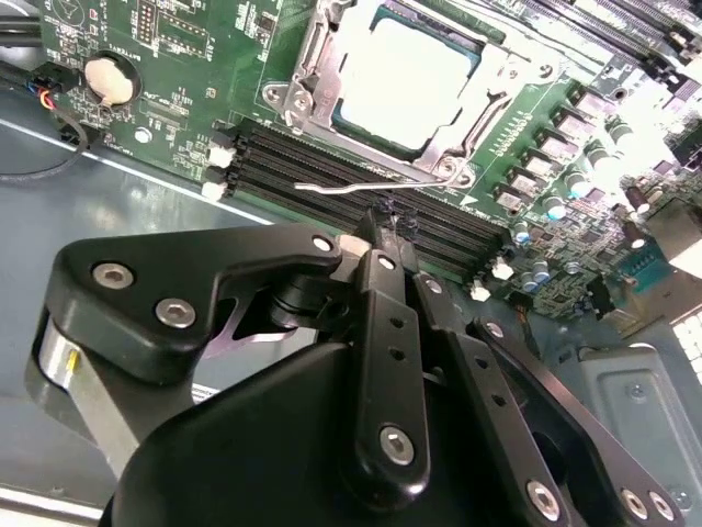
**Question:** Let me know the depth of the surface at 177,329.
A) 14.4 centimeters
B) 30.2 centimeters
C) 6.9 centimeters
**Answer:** C

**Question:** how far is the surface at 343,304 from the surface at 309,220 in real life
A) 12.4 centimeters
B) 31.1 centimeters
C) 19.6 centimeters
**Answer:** A

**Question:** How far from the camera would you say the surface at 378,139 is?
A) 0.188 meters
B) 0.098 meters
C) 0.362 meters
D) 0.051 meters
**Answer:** A

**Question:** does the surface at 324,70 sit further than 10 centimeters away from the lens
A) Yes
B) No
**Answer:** A

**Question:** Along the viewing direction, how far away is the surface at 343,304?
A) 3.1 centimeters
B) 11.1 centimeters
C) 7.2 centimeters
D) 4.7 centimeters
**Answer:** B

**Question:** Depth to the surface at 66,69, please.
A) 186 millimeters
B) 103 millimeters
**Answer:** A

